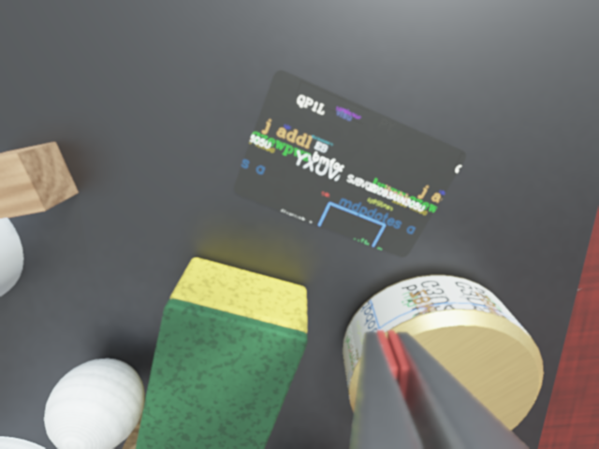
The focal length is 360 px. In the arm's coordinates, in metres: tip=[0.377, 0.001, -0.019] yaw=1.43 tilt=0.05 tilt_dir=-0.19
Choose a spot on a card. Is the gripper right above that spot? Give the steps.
Card: at (344, 166)
Where the gripper would land: (349, 237)
Offset right in the picture: about -0.004 m
Offset up in the picture: about 0.033 m
Picture right, in the arm's axes = (cos(yaw), sin(yaw)) = (cos(1.43), sin(1.43)) = (0.140, 0.990)
Picture up, in the arm's axes = (-sin(yaw), cos(yaw)) = (-0.990, 0.140)
Move = offset right * picture right + offset up * picture up = -0.004 * (0.140, 0.990) + 0.033 * (-0.990, 0.140) = (-0.033, 0.001) m
Target = tip + move = (0.377, 0.001) + (-0.033, 0.001) = (0.344, 0.002) m
Length of the move = sqrt((-0.033)^2 + 0.001^2) = 0.033 m
Lined up (within 0.02 m)? 0.033 >= 0.02, so no
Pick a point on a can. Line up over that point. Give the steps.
Can: at (456, 340)
Where the gripper would land: (349, 237)
Offset right in the picture: about 0.041 m
Offset up in the picture: about -0.030 m
Picture right, in the arm's axes = (cos(yaw), sin(yaw)) = (cos(1.43), sin(1.43)) = (0.140, 0.990)
Picture up, in the arm's axes = (-sin(yaw), cos(yaw)) = (-0.990, 0.140)
Move = offset right * picture right + offset up * picture up = 0.041 * (0.140, 0.990) + (-0.030) * (-0.990, 0.140) = (0.035, 0.036) m
Target = tip + move = (0.377, 0.001) + (0.035, 0.036) = (0.412, 0.037) m
Length of the move = sqrt(0.035^2 + 0.036^2) = 0.050 m
Lined up already (within 0.02 m)? 0.050 >= 0.02, so no
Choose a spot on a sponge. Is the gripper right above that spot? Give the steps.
Sponge: at (223, 359)
Where the gripper would land: (349, 237)
Offset right in the picture: about -0.053 m
Offset up in the picture: about -0.036 m
Picture right, in the arm's axes = (cos(yaw), sin(yaw)) = (cos(1.43), sin(1.43)) = (0.140, 0.990)
Picture up, in the arm's axes = (-sin(yaw), cos(yaw)) = (-0.990, 0.140)
Move = offset right * picture right + offset up * picture up = -0.053 * (0.140, 0.990) + (-0.036) * (-0.990, 0.140) = (0.028, -0.058) m
Target = tip + move = (0.377, 0.001) + (0.028, -0.058) = (0.405, -0.057) m
Length of the move = sqrt(0.028^2 + (-0.058)^2) = 0.064 m
Lined up (within 0.02 m)? 0.064 >= 0.02, so no
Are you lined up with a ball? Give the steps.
Ball: at (94, 406)
Where the gripper would land: (349, 237)
Offset right in the picture: about -0.114 m
Offset up in the picture: about -0.068 m
Picture right, in the arm's axes = (cos(yaw), sin(yaw)) = (cos(1.43), sin(1.43)) = (0.140, 0.990)
Picture up, in the arm's axes = (-sin(yaw), cos(yaw)) = (-0.990, 0.140)
Move = offset right * picture right + offset up * picture up = -0.114 * (0.140, 0.990) + (-0.068) * (-0.990, 0.140) = (0.051, -0.122) m
Target = tip + move = (0.377, 0.001) + (0.051, -0.122) = (0.428, -0.121) m
Length of the move = sqrt(0.051^2 + (-0.122)^2) = 0.132 m
Lined up (within 0.02 m)? 0.132 >= 0.02, so no
